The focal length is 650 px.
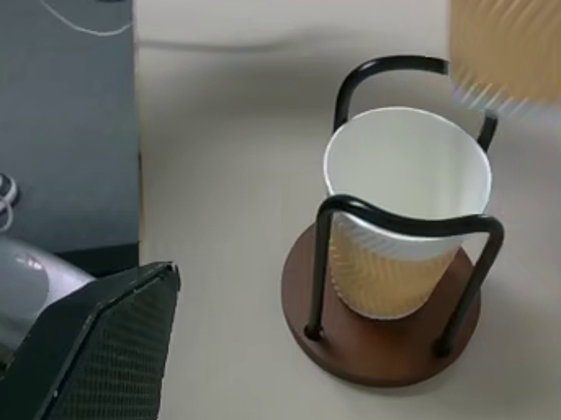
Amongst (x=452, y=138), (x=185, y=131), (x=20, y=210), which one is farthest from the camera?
(x=20, y=210)

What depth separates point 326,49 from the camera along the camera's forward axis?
446 millimetres

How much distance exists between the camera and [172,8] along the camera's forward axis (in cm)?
47.0

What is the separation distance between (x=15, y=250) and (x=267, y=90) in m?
0.208

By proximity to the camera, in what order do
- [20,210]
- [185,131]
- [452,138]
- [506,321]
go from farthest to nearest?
1. [20,210]
2. [185,131]
3. [506,321]
4. [452,138]

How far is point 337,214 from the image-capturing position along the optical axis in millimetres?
243

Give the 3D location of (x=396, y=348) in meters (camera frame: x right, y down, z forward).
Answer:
(0.057, 0.068, 0.312)

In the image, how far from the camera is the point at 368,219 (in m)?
0.233

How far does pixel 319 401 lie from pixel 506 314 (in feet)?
0.351

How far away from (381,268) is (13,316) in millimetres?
290

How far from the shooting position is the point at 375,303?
0.983 ft

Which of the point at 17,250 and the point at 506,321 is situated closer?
the point at 506,321

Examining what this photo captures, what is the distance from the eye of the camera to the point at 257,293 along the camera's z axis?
0.335 m

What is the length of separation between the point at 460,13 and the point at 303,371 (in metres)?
0.181

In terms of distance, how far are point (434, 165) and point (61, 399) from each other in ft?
0.751

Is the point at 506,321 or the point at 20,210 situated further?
the point at 20,210

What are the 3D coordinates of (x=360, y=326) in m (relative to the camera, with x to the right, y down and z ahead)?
(0.040, 0.058, 0.318)

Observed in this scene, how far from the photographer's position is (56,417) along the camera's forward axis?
0.214 ft

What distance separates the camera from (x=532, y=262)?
0.343 metres

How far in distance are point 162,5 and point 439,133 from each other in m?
0.277

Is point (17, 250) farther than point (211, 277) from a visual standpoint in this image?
Yes

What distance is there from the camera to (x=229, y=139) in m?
0.399

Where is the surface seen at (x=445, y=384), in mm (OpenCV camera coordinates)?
(80, 85, 306)
